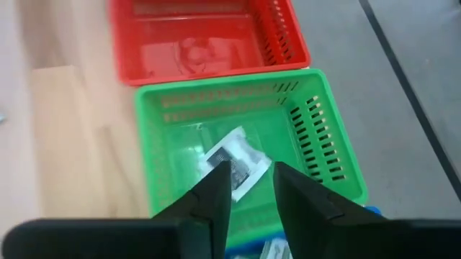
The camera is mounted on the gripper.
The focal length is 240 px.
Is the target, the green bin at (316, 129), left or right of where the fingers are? right
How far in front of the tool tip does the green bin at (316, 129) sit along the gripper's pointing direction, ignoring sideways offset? roughly 3.9 in
